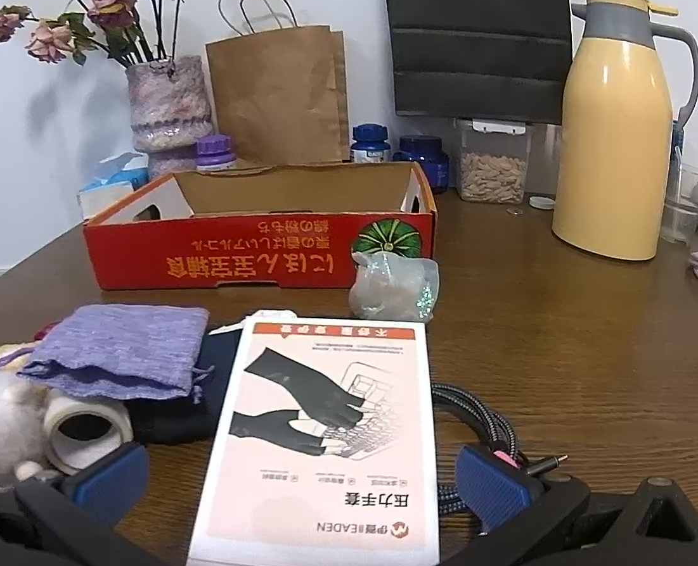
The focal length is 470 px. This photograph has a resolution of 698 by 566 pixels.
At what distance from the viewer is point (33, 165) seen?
82.6 centimetres

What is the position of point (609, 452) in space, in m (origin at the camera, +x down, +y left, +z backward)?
(0.091, -0.150, -0.225)

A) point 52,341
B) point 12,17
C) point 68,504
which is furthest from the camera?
point 12,17

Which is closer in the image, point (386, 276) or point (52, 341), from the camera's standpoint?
point (52, 341)

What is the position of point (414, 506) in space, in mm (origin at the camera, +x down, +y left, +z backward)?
(85, -27, -165)

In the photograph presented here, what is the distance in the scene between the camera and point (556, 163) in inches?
28.35

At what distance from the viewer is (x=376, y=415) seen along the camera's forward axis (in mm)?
199

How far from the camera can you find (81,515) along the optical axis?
0.062 m

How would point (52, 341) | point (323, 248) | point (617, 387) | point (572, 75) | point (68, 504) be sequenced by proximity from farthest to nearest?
1. point (572, 75)
2. point (323, 248)
3. point (617, 387)
4. point (52, 341)
5. point (68, 504)

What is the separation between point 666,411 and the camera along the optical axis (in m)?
0.252

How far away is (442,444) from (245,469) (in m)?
0.112

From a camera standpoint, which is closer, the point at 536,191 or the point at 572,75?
the point at 572,75

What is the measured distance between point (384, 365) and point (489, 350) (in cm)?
13.0

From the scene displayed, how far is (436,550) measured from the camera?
0.151 meters

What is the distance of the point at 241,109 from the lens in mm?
686

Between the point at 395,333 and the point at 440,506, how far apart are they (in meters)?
0.089

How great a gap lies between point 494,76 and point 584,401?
0.473 meters

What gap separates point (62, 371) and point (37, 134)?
0.869 metres

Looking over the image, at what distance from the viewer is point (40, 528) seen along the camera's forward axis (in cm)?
6.0

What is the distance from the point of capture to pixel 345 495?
0.553 ft

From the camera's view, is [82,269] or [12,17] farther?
[12,17]

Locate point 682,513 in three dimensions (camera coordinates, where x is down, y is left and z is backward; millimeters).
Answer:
(40, -65, -64)

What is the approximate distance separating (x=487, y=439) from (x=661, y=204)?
16.08 inches
